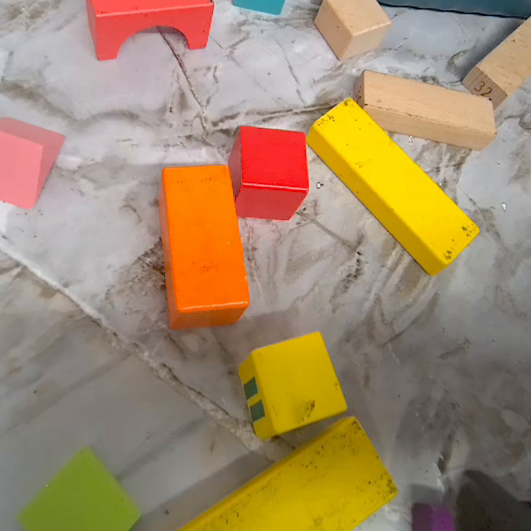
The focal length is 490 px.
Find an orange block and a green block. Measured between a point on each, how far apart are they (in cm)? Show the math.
Orange block: pixel (204, 258), depth ≈ 18.2 cm
Green block: pixel (80, 516), depth ≈ 16.0 cm
Difference across the image ≈ 8.8 cm
Depth difference = 18.2 - 16.0 = 2.2 cm
Straight-line distance = sqrt(difference across the image^2 + depth difference^2) = sqrt(8.8^2 + 2.2^2) = 9.1 cm
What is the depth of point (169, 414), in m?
0.186
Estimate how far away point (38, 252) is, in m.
0.201
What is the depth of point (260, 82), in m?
0.255
